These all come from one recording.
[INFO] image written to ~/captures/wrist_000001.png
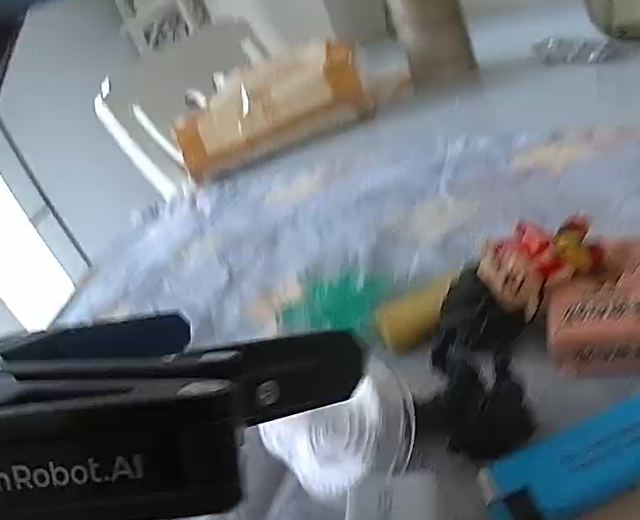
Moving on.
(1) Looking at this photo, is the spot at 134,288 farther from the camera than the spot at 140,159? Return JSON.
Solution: {"answer": false}
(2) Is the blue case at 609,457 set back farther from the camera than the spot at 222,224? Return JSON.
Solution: {"answer": false}
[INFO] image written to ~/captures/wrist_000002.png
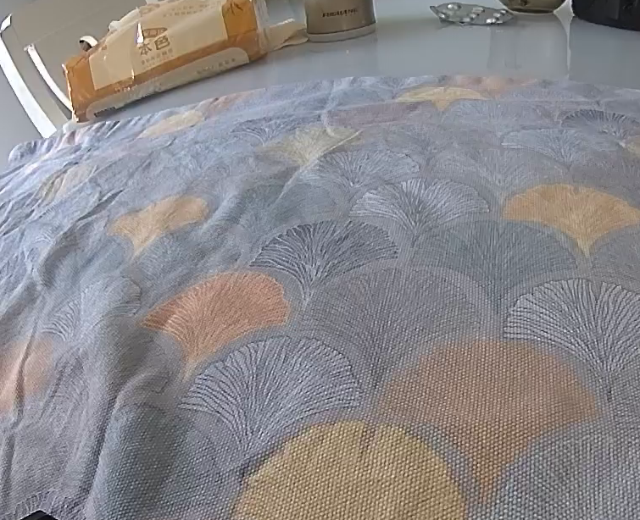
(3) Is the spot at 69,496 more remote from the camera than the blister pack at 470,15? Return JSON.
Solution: {"answer": false}
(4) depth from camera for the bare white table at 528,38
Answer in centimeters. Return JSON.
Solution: {"answer_cm": 44.5}
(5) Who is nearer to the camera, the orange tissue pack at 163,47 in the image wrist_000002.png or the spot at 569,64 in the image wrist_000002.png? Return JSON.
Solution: {"answer": "spot at 569,64 in the image wrist_000002.png"}
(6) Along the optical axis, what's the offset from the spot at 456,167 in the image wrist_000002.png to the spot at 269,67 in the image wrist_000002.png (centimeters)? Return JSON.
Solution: {"answer_cm": 23.0}
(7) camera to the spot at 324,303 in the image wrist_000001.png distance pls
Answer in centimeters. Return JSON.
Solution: {"answer_cm": 24.2}
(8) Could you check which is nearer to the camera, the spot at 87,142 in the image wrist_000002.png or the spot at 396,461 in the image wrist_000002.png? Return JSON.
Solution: {"answer": "spot at 396,461 in the image wrist_000002.png"}
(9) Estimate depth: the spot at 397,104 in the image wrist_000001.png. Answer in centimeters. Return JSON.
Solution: {"answer_cm": 52.0}
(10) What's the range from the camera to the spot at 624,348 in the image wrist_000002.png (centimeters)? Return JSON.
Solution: {"answer_cm": 13.5}
